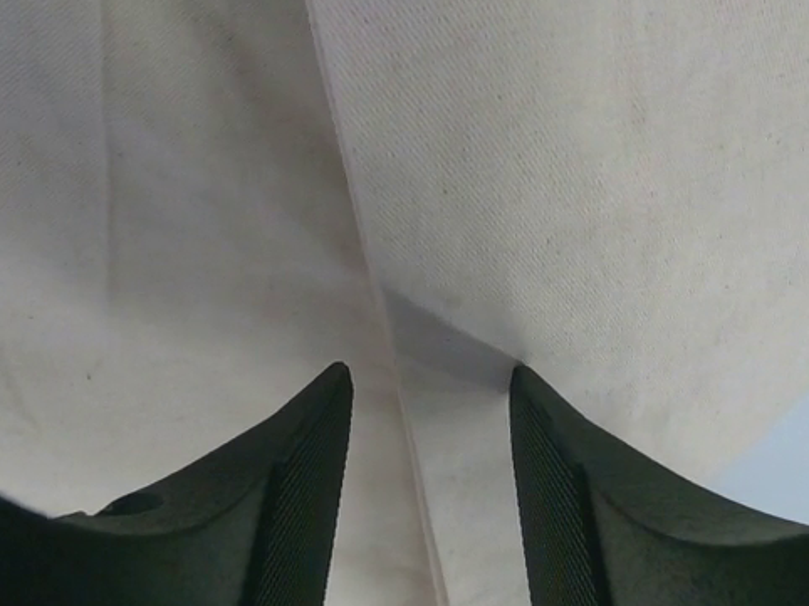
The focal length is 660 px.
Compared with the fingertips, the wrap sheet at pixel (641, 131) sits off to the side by two inches to the right.
